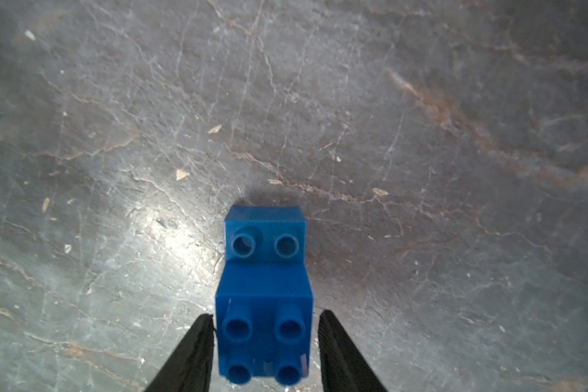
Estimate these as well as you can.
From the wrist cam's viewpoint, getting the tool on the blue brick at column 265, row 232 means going up.
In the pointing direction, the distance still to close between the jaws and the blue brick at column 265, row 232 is twelve millimetres.
